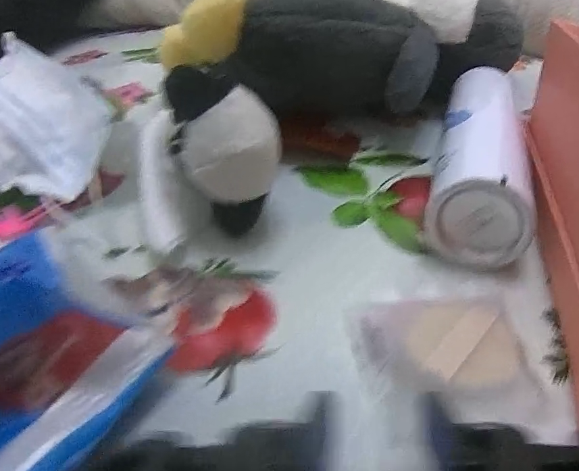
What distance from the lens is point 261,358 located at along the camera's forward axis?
21.8cm

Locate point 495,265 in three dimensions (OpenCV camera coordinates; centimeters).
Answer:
(11.3, 1.6, 26.0)

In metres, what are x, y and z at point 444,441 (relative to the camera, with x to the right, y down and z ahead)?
(0.034, 0.046, 0.101)

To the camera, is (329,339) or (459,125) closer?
(329,339)

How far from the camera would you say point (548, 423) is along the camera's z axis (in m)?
0.18

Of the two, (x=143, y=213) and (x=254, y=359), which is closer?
(x=254, y=359)

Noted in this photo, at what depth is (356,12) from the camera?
12.39 inches

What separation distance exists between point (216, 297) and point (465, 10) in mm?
305

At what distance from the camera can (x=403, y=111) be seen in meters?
0.35

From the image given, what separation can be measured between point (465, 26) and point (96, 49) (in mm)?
462

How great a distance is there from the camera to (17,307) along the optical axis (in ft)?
0.50

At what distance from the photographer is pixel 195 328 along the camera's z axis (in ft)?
0.77

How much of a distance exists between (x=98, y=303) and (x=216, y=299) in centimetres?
7.9

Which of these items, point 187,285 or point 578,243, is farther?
point 187,285

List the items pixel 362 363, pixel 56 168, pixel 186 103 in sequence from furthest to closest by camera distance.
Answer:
pixel 56 168
pixel 186 103
pixel 362 363

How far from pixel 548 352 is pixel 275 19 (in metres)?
0.25

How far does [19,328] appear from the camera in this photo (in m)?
0.15

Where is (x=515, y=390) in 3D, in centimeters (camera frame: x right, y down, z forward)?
(9.8, 6.8, 19.7)

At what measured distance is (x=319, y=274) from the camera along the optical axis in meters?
0.26

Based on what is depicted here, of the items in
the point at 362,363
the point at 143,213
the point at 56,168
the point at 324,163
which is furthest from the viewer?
the point at 324,163

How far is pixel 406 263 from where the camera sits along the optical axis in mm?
270

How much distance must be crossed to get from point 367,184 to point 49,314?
228mm

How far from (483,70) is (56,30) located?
568mm
